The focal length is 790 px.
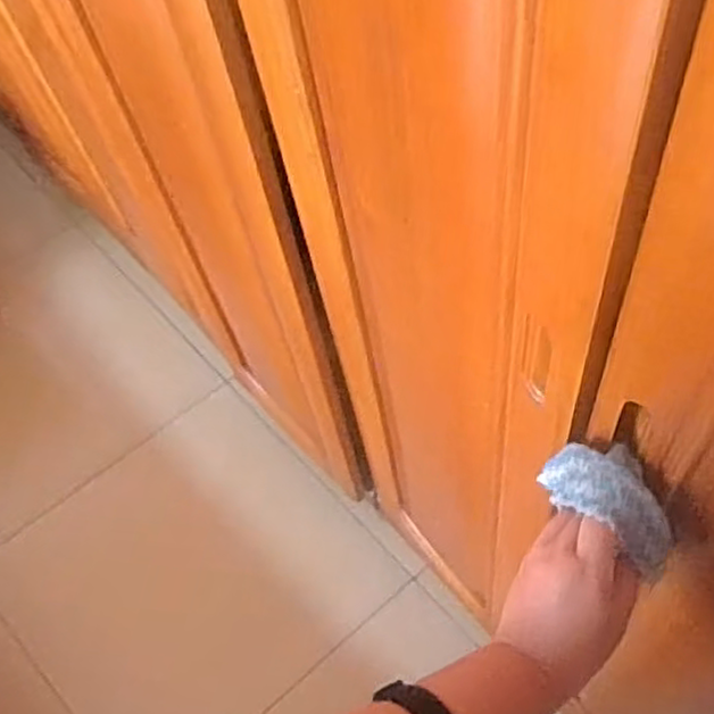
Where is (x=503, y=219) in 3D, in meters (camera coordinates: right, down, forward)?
(0.092, -0.082, 0.482)

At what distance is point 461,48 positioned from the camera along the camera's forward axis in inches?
17.06

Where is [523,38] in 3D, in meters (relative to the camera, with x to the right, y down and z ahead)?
(0.079, -0.143, 0.369)

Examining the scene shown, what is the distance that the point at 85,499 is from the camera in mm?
1883

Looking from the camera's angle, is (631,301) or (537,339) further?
(537,339)

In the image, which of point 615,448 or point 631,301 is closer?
point 631,301

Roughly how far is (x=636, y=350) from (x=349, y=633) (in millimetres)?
1358

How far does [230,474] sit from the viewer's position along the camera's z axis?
1.820 meters

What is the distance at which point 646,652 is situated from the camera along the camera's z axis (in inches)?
52.71

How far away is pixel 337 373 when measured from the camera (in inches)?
46.63

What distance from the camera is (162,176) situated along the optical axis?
122.0cm

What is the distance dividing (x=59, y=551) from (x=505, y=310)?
154.0 centimetres

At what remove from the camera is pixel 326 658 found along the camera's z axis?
5.389 ft

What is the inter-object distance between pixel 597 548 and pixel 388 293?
39.2 centimetres

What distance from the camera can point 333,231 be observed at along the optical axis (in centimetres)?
83.8

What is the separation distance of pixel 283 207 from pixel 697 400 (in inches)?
22.68

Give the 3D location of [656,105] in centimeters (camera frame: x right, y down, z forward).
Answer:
(12.4, -10.2, 31.8)

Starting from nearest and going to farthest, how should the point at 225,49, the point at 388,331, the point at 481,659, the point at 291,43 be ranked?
the point at 481,659 < the point at 291,43 < the point at 225,49 < the point at 388,331

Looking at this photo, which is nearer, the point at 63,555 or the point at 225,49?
the point at 225,49

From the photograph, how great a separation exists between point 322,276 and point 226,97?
22.0 cm

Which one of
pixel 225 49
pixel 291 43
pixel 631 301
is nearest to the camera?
pixel 631 301

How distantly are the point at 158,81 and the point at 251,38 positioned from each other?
26.0cm

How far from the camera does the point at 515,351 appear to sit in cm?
58.0
